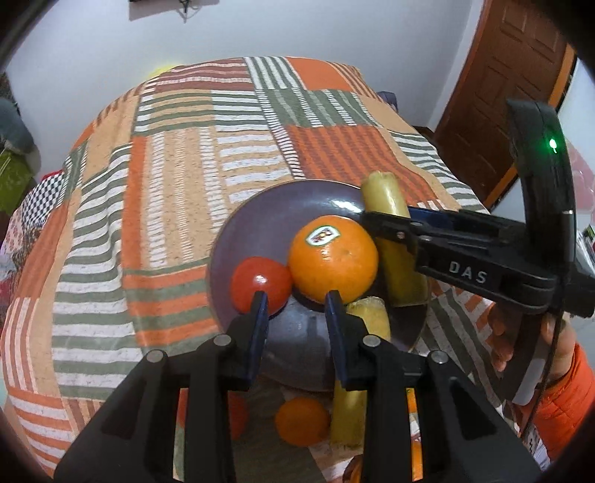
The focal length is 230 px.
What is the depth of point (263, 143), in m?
0.284
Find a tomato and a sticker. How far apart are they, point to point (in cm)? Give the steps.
Tomato: pixel (257, 274), depth ≈ 14.8 cm
Sticker: pixel (323, 235), depth ≈ 15.1 cm
Gap across the image ≈ 5.1 cm
Depth gap = 15.1 - 14.8 = 0.3 cm
Distance = √(gap across the image² + depth gap²) = √(5.1² + 0.3²) = 5.1 cm
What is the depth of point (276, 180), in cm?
25.6
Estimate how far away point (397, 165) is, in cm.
31.4
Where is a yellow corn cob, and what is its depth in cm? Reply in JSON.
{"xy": [383, 197], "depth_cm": 16.7}
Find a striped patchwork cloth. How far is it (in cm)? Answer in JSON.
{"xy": [110, 275], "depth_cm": 17.2}
